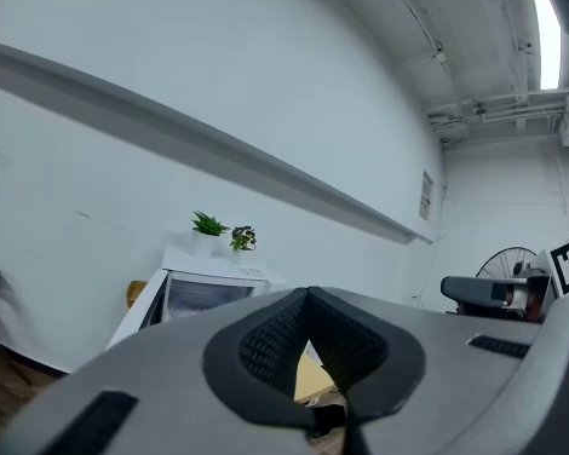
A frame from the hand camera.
**Question:** What's the depth of the surface at (427, 234) in this frame? Reply in plain English.
**Answer:** The camera is 195.3 centimeters from the surface at (427, 234).

**Question:** Answer this for the image: the surface at (303, 143) closer to the camera than the surface at (193, 65)? Answer yes or no.
**Answer:** No

**Question:** Farther one, the surface at (323, 245) or the surface at (247, 105)? Reply in plain English.
**Answer:** The surface at (323, 245) is farther.

**Question:** Say whether the surface at (319, 59) sits closer to the lens than the surface at (155, 98) does. Answer yes or no.
**Answer:** No

**Question:** How far apart are the surface at (427, 234) and the surface at (319, 59) in real space, point to point? Reply in plain English.
**Answer:** My estimate is 230.4 centimeters.

**Question:** How far does the surface at (155, 98) sit from the surface at (193, 65)? Reply in plain English.
**Answer:** The distance is about 20.8 centimeters.

**Question:** Quick check: how far is the surface at (303, 143) from the surface at (323, 245)? Reply in plain English.
**Answer:** Straight line: 68.7 centimeters.

